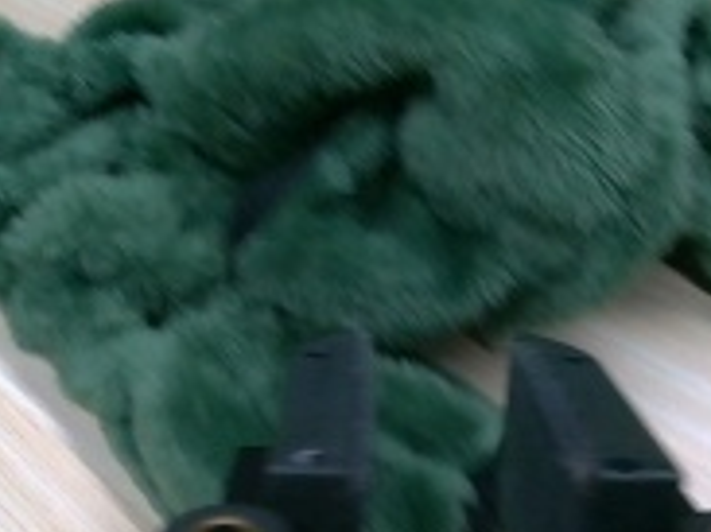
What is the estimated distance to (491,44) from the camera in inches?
5.98

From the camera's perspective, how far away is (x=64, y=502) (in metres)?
0.168

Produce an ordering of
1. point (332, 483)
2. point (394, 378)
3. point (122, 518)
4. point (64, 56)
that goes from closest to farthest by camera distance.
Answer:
point (332, 483) → point (394, 378) → point (122, 518) → point (64, 56)

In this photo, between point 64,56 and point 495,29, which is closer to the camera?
point 495,29

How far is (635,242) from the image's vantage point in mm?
158

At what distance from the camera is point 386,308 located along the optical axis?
14.7 centimetres

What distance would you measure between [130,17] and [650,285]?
13.5cm

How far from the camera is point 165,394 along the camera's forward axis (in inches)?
5.49

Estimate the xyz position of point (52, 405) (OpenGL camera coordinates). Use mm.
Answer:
(-67, -31, -183)

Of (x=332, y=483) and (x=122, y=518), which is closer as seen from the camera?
(x=332, y=483)

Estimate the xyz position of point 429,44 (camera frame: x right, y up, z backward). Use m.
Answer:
(0.013, 0.039, -0.153)

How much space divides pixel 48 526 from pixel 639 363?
13.0 cm

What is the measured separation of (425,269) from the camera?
5.83 inches

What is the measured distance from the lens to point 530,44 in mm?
153

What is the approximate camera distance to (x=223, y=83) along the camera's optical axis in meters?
0.162

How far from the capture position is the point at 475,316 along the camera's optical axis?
0.155m

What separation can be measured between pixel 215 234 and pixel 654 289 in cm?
10.4

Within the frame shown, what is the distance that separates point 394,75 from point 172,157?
0.049 m

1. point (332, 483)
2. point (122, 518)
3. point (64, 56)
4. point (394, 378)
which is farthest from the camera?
point (64, 56)

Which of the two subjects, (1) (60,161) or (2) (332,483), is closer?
(2) (332,483)

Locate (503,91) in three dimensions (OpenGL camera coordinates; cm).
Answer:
(2.6, 3.1, -15.3)

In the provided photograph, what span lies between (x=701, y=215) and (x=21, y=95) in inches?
6.10

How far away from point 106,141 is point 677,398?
13.5cm
